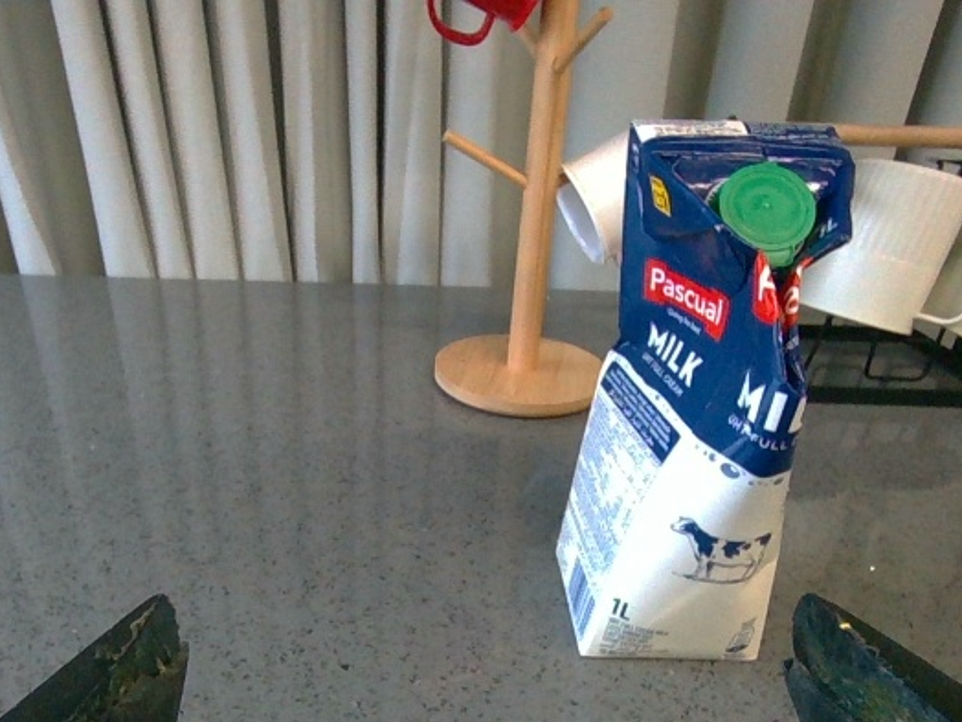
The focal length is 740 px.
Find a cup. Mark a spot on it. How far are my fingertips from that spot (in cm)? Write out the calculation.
Where the fingertips would meet: at (473, 607), depth ≈ 10.2 cm
Cup: at (874, 283), depth ≈ 46.3 cm
Ahead = object depth − fingertip depth = 46.3 − 10.2 = 36.1 cm
Right of the fingertips ≈ 28.8 cm
Down from the fingertips ≈ -12.9 cm
Total distance = √(ahead² + right² + down²) = √(36.1² + 28.8² + (-12.9)²) = 47.9 cm
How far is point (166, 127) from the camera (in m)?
0.671
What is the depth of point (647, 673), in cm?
29.7
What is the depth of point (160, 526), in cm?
37.4
